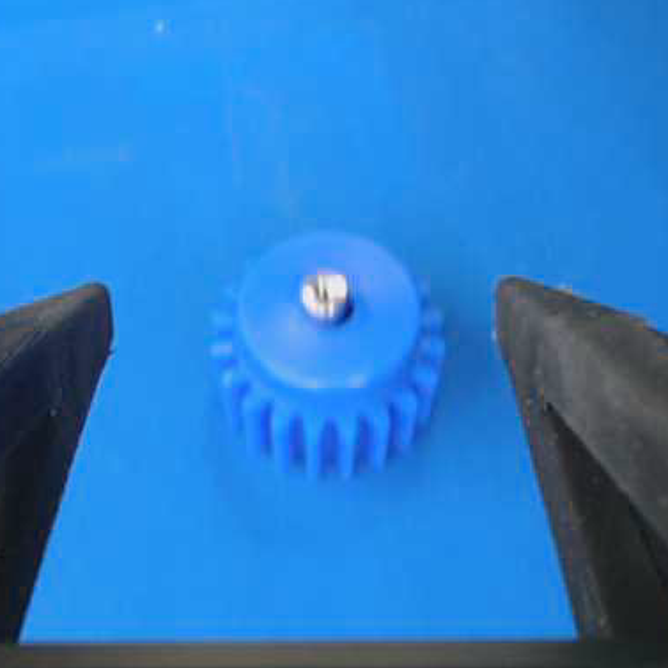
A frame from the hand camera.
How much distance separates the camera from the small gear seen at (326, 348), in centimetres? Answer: I'd estimate 29.7 centimetres.
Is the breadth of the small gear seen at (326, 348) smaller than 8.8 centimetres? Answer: yes
